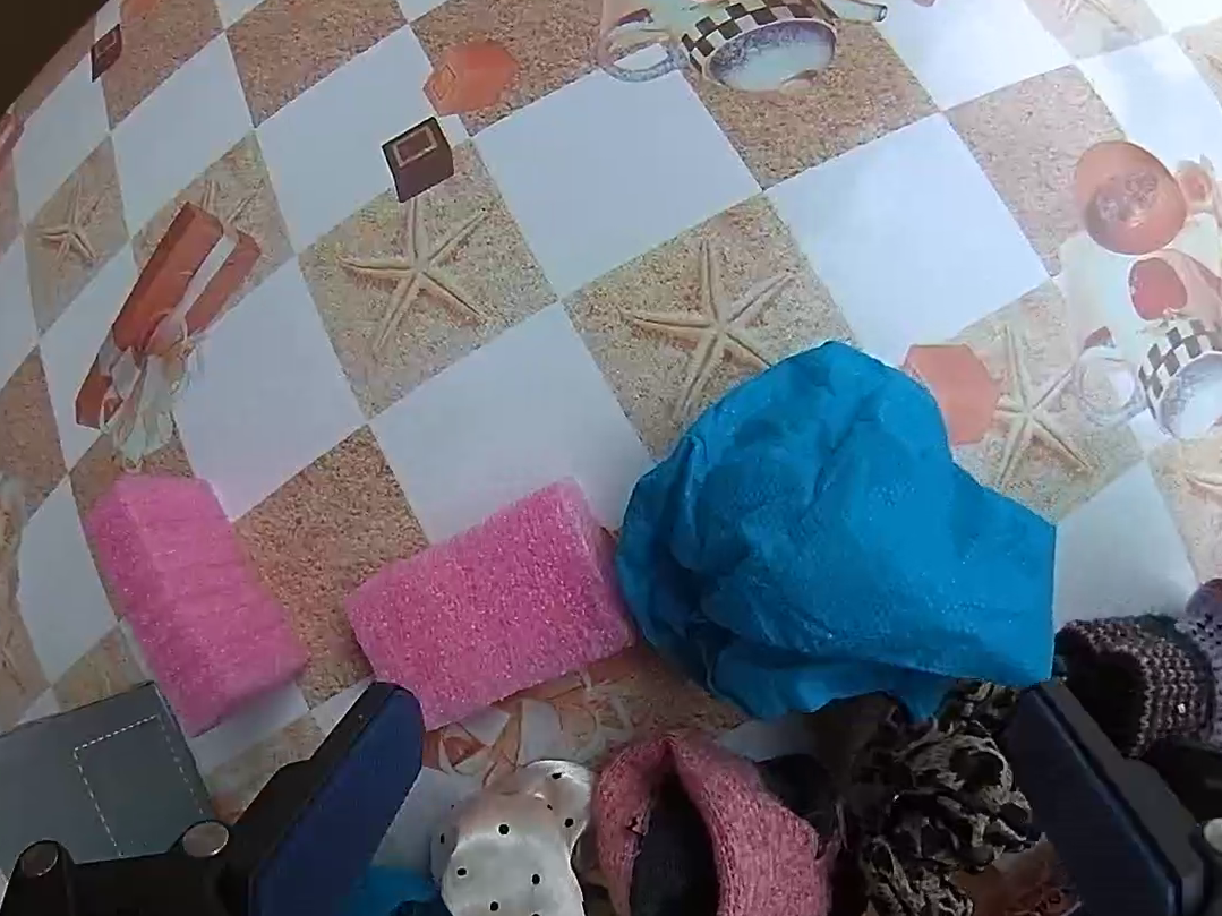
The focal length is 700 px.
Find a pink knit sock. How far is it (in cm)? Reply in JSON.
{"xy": [718, 850], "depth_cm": 12.5}
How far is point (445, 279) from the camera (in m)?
0.183
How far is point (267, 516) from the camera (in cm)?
18.1
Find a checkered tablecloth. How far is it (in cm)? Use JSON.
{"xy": [641, 195], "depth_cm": 18.5}
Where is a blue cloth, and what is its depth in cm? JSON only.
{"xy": [831, 522], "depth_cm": 12.3}
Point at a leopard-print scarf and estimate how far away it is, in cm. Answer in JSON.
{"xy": [929, 832], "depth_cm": 13.3}
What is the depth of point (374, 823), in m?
0.089
